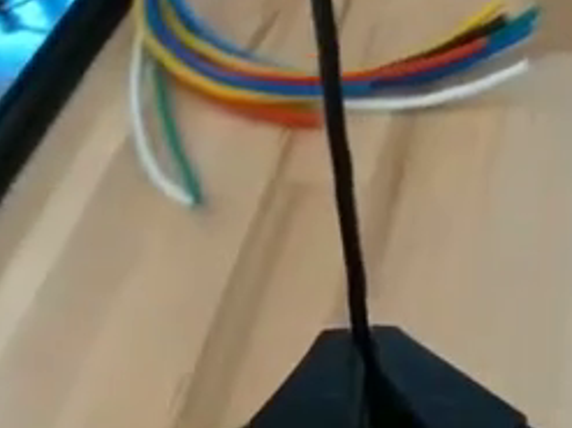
### From the camera, how far is point x=103, y=281, in m?
around 0.304 m

### Which is the more faraway one, point x=404, y=183 or point x=350, y=19?
point x=350, y=19

### Less than 0.1 m from the camera: is that where point x=547, y=188 is?
no

### How far is point x=404, y=183 away from point x=165, y=42, in m?
around 0.167 m

### Report the depth value at point x=26, y=207. I need it in m.
around 0.354 m

